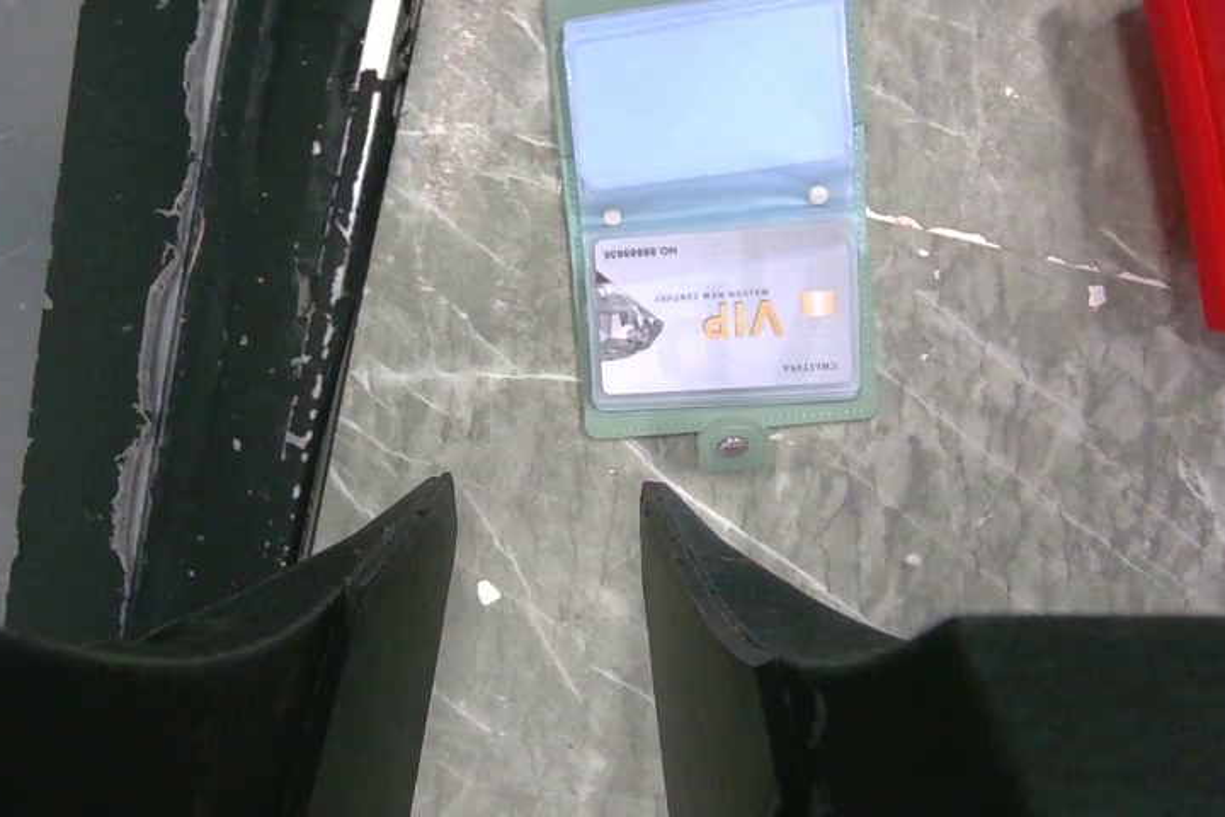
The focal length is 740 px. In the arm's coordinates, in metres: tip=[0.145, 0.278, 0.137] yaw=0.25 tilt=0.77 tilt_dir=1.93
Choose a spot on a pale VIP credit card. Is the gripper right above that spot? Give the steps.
Pale VIP credit card: pixel (725, 310)
Going straight down, the gripper lands at: (591, 419)
Gap right in the image: about 0.047 m
Gap up in the image: about 0.040 m
Image right, in the arm's axes = (cos(yaw), sin(yaw)) = (cos(0.25), sin(0.25)) = (0.969, 0.247)
Image up, in the arm's axes = (-sin(yaw), cos(yaw)) = (-0.247, 0.969)
Move = gap right * image right + gap up * image up = 0.047 * (0.969, 0.247) + 0.040 * (-0.247, 0.969) = (0.036, 0.050) m
Goal = tip + move = (0.145, 0.278) + (0.036, 0.050) = (0.181, 0.328) m
Distance to move = sqrt(0.036^2 + 0.050^2) = 0.062 m
Lined up (within 0.02 m)? 0.062 >= 0.02, so no
